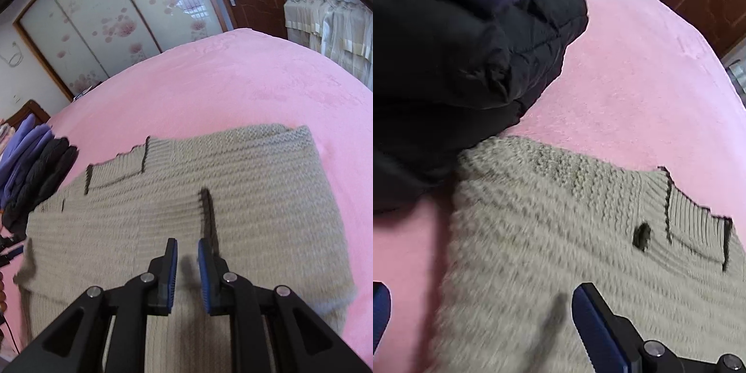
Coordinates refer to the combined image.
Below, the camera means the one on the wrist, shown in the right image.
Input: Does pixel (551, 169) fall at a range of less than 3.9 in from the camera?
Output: No.
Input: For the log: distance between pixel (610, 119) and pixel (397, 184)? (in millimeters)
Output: 202 mm.
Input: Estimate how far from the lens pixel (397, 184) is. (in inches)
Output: 4.1 in.
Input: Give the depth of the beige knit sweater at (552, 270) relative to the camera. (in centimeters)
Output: 14.6 cm.
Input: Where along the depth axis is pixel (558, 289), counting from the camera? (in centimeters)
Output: 14.4 cm.
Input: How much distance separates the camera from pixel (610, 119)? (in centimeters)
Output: 26.3 cm.
